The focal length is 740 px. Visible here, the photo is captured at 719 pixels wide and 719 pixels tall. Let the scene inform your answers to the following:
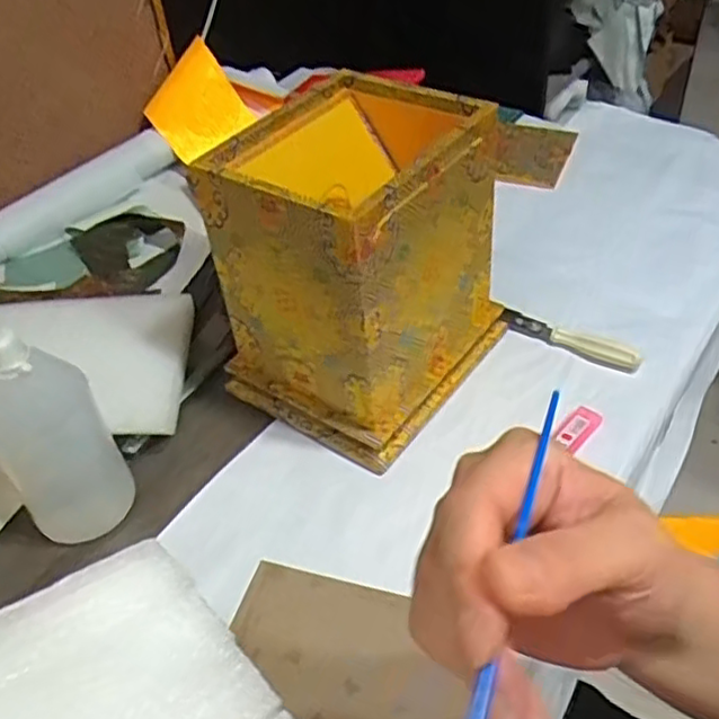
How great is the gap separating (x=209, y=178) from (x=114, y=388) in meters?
0.204

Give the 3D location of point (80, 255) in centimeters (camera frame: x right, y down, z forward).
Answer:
(-30.9, -11.6, 81.9)

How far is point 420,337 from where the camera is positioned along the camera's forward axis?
567 millimetres

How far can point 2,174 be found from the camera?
855 mm

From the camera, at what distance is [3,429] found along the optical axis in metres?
0.475

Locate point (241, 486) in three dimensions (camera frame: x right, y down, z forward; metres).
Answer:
(-0.091, 0.098, 0.570)

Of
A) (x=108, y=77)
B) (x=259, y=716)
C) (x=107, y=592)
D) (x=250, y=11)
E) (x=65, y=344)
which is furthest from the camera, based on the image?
(x=250, y=11)

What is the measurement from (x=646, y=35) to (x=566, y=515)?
1587 millimetres

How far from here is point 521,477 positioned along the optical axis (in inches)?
9.21

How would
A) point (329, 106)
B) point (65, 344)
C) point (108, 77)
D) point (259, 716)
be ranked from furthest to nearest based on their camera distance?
point (108, 77)
point (65, 344)
point (329, 106)
point (259, 716)

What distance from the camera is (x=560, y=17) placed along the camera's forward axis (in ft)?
4.675

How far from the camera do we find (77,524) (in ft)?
1.756

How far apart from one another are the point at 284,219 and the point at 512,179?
46.0cm

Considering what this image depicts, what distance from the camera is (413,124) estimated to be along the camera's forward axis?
1.890 ft

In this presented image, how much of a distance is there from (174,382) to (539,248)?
1.253ft

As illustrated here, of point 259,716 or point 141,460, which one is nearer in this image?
point 259,716

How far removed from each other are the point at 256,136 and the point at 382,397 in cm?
21.1

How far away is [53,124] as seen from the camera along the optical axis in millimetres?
876

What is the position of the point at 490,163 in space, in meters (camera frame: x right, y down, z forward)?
(0.150, -0.223, 0.841)

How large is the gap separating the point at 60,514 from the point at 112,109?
0.575m

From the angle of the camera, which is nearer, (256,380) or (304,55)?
(256,380)

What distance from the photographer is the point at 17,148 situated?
86.0 centimetres
